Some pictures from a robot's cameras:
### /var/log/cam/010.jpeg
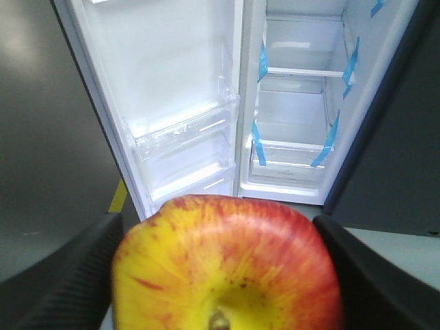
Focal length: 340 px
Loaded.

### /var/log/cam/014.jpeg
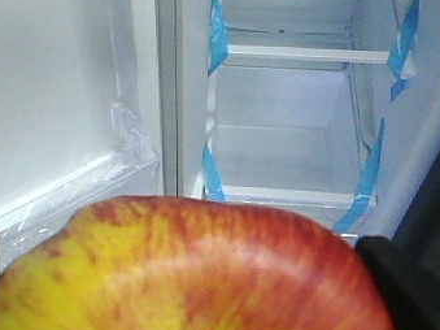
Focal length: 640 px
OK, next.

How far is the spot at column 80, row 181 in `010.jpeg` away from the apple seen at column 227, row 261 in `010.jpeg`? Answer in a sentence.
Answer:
distance from the spot at column 80, row 181 in `010.jpeg` to the apple seen at column 227, row 261 in `010.jpeg` is roughly 55.9 inches
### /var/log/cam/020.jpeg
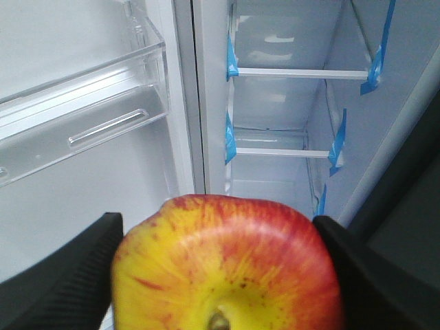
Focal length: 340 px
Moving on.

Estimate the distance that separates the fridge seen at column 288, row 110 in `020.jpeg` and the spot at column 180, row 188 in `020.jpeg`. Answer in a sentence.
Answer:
The spot at column 180, row 188 in `020.jpeg` lies at a distance from the fridge seen at column 288, row 110 in `020.jpeg` of about 23.9 inches.
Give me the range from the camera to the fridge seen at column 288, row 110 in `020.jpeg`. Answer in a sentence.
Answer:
From the lens, the fridge seen at column 288, row 110 in `020.jpeg` is about 39.8 inches away.
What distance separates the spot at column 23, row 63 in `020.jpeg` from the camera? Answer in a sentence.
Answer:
The distance between the camera and the spot at column 23, row 63 in `020.jpeg` comes out to 11.2 inches.
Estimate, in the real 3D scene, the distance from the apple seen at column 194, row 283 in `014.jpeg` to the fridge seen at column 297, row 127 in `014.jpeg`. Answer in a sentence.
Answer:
Going straight from the apple seen at column 194, row 283 in `014.jpeg` to the fridge seen at column 297, row 127 in `014.jpeg` covers 45.3 inches.
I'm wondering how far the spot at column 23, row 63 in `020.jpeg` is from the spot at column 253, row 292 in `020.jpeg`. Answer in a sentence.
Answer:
Measured in 3D, the distance from the spot at column 253, row 292 in `020.jpeg` to the spot at column 23, row 63 in `020.jpeg` is 11.1 inches.
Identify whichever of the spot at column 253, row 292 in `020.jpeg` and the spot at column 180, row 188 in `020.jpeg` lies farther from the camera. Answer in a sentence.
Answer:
Of the two, the spot at column 253, row 292 in `020.jpeg` and the spot at column 180, row 188 in `020.jpeg`, the farther is the spot at column 180, row 188 in `020.jpeg`.
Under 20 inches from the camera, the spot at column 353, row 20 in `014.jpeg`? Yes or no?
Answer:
No
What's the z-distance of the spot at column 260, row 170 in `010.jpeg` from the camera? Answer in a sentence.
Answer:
The camera is separated from the spot at column 260, row 170 in `010.jpeg` by 46.3 inches.
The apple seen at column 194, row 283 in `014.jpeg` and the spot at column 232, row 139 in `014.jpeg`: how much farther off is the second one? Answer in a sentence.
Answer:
Seen from the camera, the spot at column 232, row 139 in `014.jpeg` lies further off than the apple seen at column 194, row 283 in `014.jpeg` by about 44.7 inches.
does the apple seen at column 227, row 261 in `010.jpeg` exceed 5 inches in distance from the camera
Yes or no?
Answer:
No
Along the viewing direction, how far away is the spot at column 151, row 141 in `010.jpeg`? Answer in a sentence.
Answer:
The photo places the spot at column 151, row 141 in `010.jpeg` at a depth of 26.4 inches.
